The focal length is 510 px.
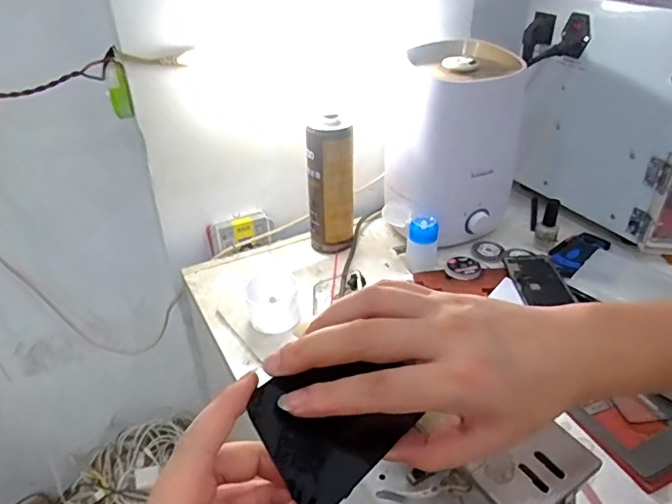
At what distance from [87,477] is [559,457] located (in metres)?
0.927

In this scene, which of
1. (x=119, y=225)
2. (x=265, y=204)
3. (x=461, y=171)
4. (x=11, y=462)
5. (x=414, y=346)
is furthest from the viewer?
(x=11, y=462)

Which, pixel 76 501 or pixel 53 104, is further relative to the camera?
pixel 76 501

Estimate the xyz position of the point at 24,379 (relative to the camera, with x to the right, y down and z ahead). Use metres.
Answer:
(-0.549, 0.224, 0.904)

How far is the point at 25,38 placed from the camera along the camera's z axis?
702 millimetres

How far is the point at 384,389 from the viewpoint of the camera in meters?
0.243

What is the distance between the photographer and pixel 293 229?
78.7cm

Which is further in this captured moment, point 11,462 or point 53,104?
point 11,462

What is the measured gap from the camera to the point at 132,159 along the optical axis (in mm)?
803

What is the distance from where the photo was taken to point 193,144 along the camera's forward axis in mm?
676

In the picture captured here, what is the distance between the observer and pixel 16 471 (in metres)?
0.993

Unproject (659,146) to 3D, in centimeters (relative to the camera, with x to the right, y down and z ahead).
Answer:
(42.0, -13.7, 66.6)

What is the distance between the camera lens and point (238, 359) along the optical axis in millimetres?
594

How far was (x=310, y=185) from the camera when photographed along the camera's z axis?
2.327 ft

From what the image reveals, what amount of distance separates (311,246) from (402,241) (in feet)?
0.452

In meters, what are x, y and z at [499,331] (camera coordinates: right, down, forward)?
(0.084, 0.041, 0.264)

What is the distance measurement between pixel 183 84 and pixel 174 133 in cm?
6.5

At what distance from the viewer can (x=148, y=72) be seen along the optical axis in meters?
0.615

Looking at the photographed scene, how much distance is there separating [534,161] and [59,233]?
0.762m

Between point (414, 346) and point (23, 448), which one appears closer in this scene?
point (414, 346)

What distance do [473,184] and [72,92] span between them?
1.866 feet

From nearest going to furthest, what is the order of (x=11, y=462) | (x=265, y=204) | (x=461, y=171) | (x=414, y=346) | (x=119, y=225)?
(x=414, y=346), (x=461, y=171), (x=265, y=204), (x=119, y=225), (x=11, y=462)

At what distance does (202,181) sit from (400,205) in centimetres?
28.0
